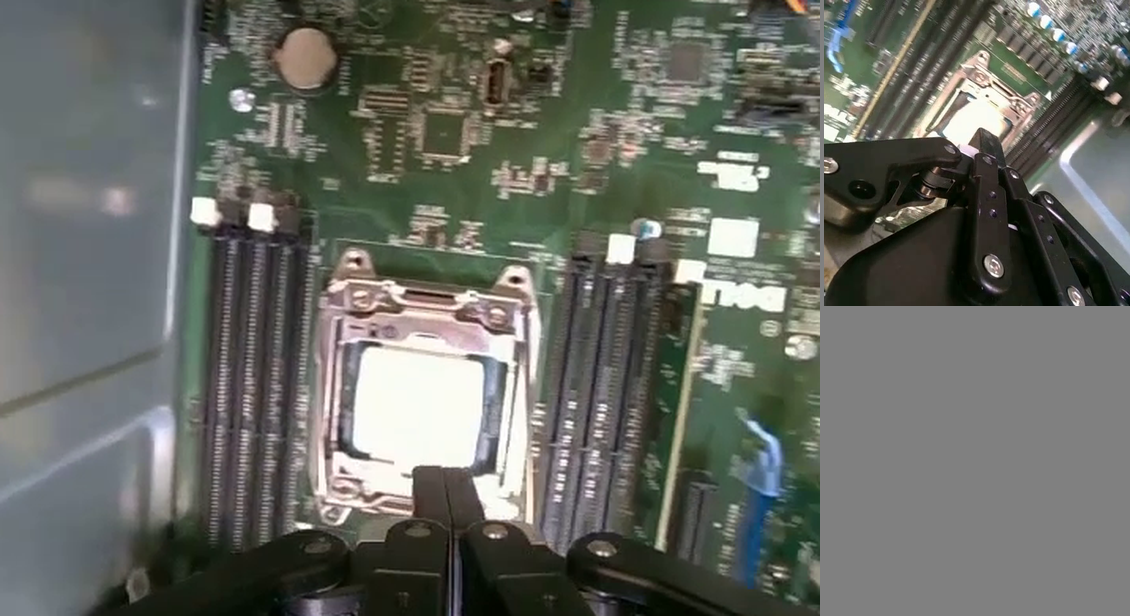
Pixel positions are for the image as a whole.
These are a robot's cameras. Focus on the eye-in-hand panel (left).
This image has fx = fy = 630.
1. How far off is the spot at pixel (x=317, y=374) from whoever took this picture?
Estimated at 8.7 inches.
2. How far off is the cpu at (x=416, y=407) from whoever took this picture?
Estimated at 8.4 inches.
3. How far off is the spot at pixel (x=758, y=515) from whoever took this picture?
Estimated at 7.9 inches.
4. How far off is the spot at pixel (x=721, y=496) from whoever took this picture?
Estimated at 8.3 inches.
